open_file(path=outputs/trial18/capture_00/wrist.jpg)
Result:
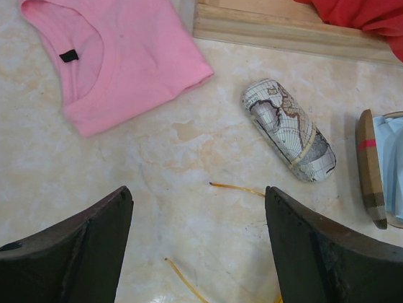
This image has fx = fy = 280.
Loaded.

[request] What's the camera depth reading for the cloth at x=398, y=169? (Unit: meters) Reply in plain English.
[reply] 0.379 m or so.
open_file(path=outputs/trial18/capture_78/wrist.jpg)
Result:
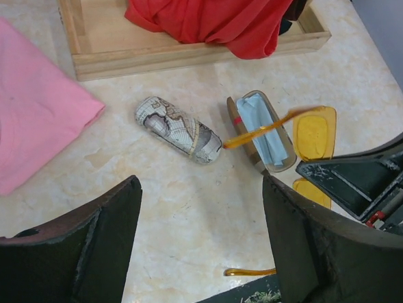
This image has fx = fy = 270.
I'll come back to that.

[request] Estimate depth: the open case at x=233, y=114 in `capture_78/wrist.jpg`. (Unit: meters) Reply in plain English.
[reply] Approximately 0.463 m.
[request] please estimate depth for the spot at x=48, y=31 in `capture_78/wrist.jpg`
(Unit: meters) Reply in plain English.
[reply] Estimated at 0.476 m.
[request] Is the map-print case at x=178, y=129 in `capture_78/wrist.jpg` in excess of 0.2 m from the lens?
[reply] Yep.
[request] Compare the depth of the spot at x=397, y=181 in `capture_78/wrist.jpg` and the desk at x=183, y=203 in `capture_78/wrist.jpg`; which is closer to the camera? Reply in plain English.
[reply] The spot at x=397, y=181 in `capture_78/wrist.jpg` is nearer.
